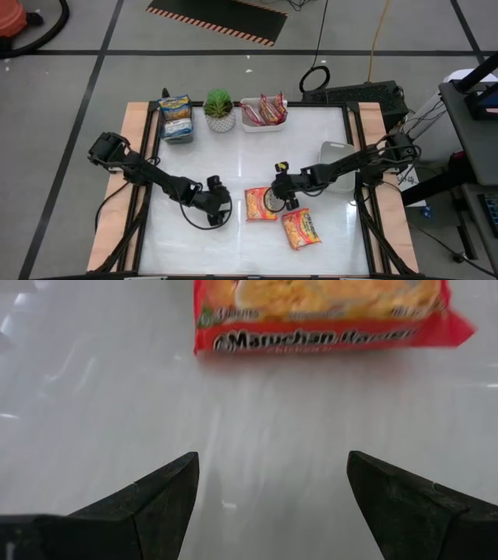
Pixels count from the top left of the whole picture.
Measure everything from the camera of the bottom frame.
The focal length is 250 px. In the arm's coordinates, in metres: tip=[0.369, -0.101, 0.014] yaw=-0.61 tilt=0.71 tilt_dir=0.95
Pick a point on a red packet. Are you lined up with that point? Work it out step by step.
Red packet: at (327, 315)
Where the gripper would land if it went straight down: (271, 472)
Error right in the picture ≈ 0.025 m
Error up in the picture ≈ 0.067 m
Picture right, in the arm's axes = (cos(yaw), sin(yaw)) = (cos(-0.61), sin(-0.61)) = (0.820, -0.573)
Picture up, in the arm's axes = (-sin(yaw), cos(yaw)) = (0.573, 0.820)
Move = error right · picture right + error up · picture up = 0.025 · (0.820, -0.573) + 0.067 · (0.573, 0.820) = (0.059, 0.041) m
Goal = tip + move = (0.369, -0.101) + (0.059, 0.041) = (0.428, -0.060) m
Length of the move = √(0.059² + 0.041²) = 0.072 m
Lined up (within 0.02 m)? 0.072 ≥ 0.02, so no
